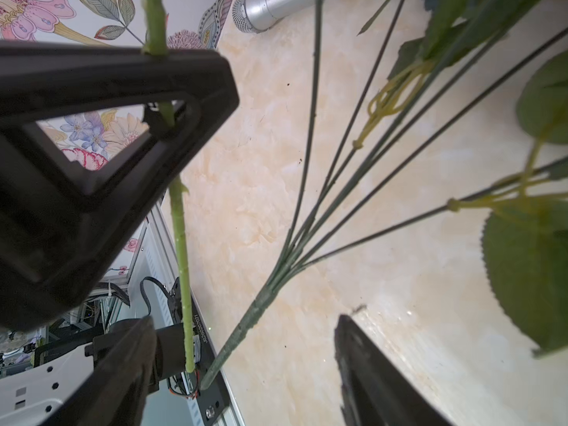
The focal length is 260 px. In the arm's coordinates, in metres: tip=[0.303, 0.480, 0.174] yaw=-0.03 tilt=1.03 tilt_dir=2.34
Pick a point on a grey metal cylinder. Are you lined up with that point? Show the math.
Grey metal cylinder: pixel (265, 2)
Spot straight below the gripper: (408, 285)
Offset right in the image ≈ -0.102 m
Offset up in the image ≈ 0.269 m
Image right, in the arm's axes = (cos(yaw), sin(yaw)) = (cos(-0.03), sin(-0.03)) = (1.000, -0.030)
Image up, in the arm's axes = (-sin(yaw), cos(yaw)) = (0.030, 1.000)
Move = offset right × image right + offset up × image up = -0.102 × (1.000, -0.030) + 0.269 × (0.030, 1.000) = (-0.094, 0.272) m
Target = tip + move = (0.303, 0.480) + (-0.094, 0.272) = (0.209, 0.752) m
Distance to move = √((-0.094)² + 0.272²) = 0.288 m
Lined up (within 0.02 m)? 0.288 ≥ 0.02, so no
